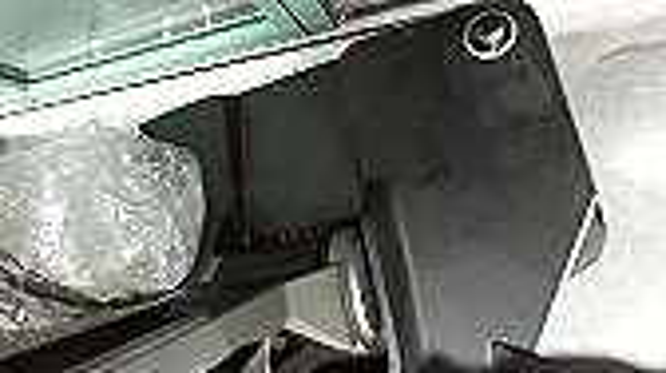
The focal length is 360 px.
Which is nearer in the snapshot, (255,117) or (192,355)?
(192,355)

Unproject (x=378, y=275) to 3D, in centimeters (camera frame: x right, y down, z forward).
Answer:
(4.7, 9.1, 36.3)

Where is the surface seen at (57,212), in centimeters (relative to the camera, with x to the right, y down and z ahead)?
(-24.9, 2.4, 32.5)

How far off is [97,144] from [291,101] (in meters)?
0.258

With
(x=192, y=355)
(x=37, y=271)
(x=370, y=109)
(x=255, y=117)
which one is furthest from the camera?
(x=255, y=117)

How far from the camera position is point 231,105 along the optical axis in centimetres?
54.4

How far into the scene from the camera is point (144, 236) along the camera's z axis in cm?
38.0

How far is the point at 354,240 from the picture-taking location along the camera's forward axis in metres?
0.361

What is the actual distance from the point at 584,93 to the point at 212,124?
0.607 metres

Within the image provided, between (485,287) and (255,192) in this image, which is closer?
(485,287)

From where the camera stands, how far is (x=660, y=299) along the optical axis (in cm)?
55.7

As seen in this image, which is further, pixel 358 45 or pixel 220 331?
pixel 358 45

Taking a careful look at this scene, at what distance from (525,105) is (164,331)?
1.238ft

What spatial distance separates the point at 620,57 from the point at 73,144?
0.776 m

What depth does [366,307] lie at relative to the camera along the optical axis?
340 mm

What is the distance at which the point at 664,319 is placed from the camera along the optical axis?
55.4cm

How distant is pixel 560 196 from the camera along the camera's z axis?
1.154ft

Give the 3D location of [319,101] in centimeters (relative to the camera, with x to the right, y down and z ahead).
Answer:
(-1.8, -11.6, 49.0)

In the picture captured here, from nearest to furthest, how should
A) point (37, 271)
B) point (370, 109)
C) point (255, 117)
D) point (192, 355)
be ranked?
point (192, 355) → point (37, 271) → point (370, 109) → point (255, 117)

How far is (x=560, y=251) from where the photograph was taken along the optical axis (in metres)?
0.346

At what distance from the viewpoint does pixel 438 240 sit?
1.248 ft

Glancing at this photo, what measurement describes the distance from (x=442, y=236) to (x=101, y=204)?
0.341m

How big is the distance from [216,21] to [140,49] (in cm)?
23.9
